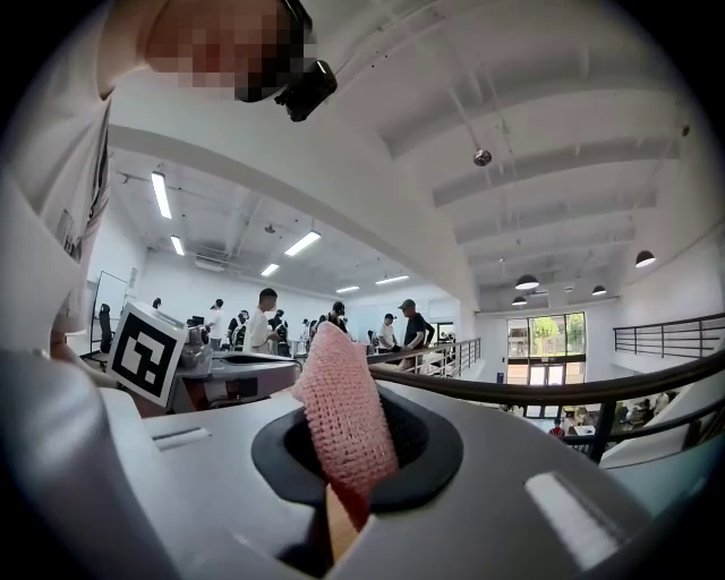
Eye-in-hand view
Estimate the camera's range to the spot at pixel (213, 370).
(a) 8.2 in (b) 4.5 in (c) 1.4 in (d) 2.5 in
b
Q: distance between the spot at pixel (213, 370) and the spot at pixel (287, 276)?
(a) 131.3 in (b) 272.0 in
b
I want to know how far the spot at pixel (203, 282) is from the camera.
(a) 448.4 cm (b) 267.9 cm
a
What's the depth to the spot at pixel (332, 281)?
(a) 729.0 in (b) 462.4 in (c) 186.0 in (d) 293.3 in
d
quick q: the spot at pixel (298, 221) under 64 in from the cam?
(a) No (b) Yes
a
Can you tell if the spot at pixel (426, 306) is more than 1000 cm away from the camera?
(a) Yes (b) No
b
